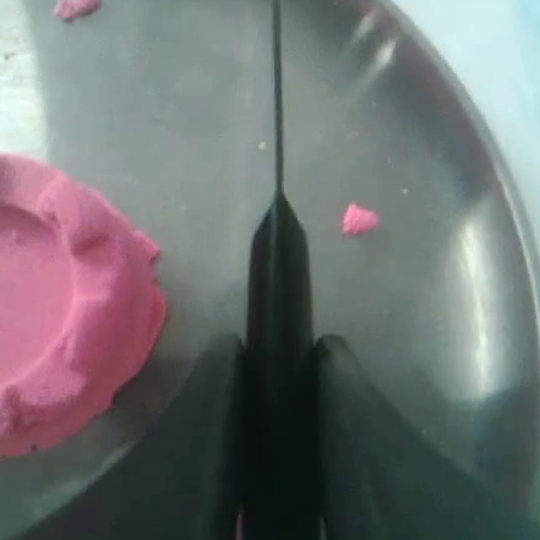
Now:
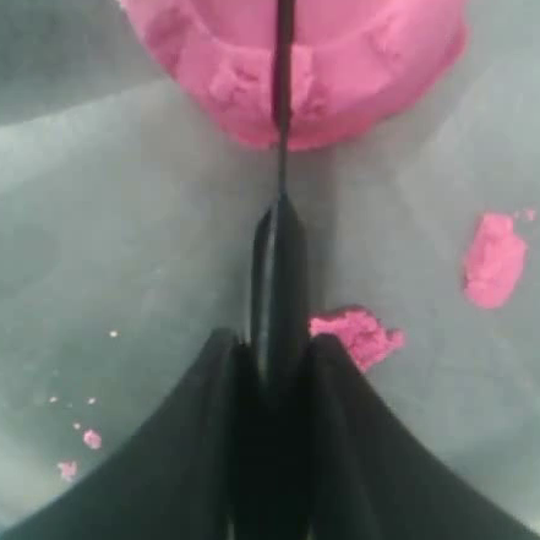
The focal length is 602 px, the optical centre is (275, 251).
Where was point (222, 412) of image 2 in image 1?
on the gripper
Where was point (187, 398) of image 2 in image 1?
on the gripper
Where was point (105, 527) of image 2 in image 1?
on the gripper
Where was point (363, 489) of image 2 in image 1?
on the gripper
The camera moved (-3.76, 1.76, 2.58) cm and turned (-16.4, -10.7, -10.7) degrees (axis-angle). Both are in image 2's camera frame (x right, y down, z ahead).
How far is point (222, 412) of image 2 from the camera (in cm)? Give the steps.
Match in image 1: it moves with the camera, so can't triangulate
Depth by eye ~ 9.7 cm
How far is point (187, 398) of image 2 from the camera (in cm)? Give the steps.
Match in image 1: it moves with the camera, so can't triangulate
Depth by eye ~ 9.7 cm
